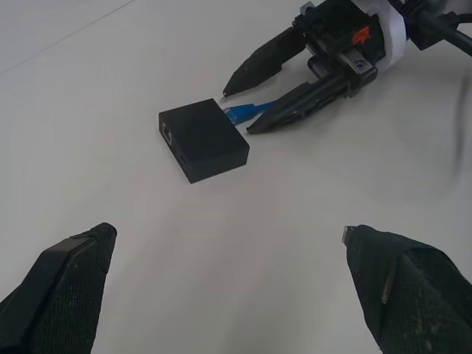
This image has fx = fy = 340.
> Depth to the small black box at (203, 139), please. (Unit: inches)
The small black box at (203, 139) sits 9.2 inches from the camera.
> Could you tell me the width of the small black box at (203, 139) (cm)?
The small black box at (203, 139) measures 4.7 centimetres across.
